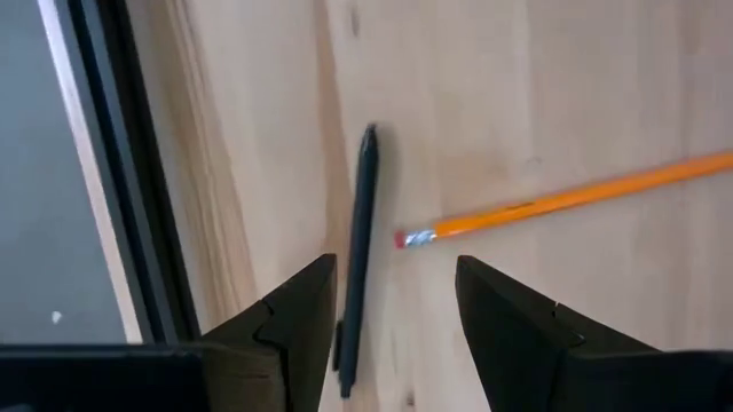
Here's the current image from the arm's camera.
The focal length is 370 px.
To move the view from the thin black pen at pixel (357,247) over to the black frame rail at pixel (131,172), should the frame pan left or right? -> left
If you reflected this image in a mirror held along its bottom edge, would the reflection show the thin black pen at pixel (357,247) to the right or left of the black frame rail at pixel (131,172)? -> right
